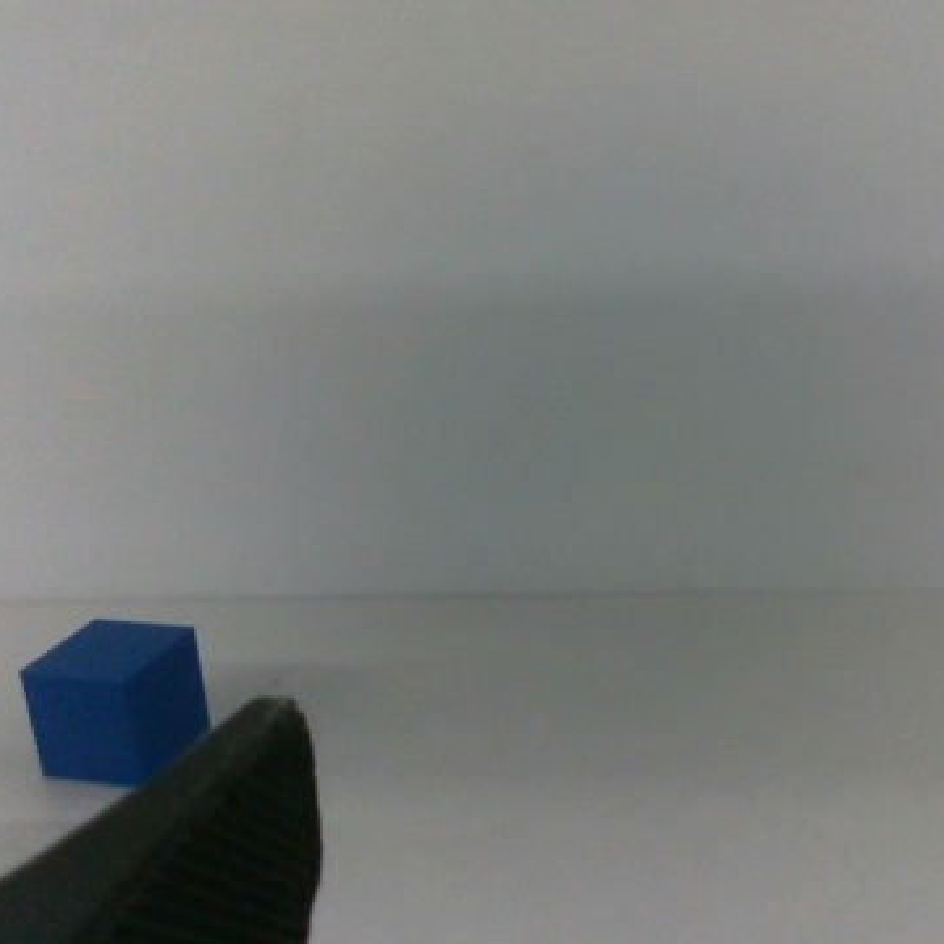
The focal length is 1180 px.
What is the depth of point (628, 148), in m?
0.593
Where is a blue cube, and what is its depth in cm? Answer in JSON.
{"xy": [119, 701], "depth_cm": 48.3}
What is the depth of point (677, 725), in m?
0.538
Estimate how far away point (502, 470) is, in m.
0.652
